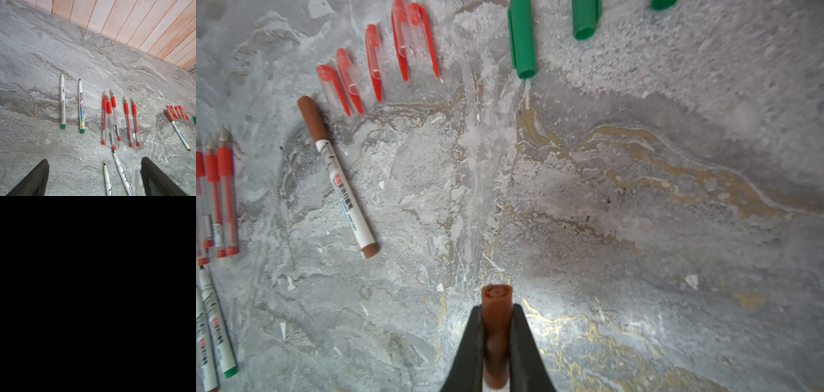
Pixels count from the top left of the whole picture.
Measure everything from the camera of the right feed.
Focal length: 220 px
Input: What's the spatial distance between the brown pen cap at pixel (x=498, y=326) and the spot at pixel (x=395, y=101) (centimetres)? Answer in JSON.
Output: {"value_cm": 15.7}
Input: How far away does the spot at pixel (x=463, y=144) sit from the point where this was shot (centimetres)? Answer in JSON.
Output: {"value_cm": 14.4}
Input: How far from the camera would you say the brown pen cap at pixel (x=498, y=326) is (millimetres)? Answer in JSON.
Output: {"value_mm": 78}
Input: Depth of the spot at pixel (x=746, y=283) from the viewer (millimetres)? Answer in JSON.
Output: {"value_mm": 96}
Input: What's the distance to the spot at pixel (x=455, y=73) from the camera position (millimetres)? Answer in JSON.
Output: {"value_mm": 144}
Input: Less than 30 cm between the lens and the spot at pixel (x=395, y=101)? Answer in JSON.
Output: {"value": true}
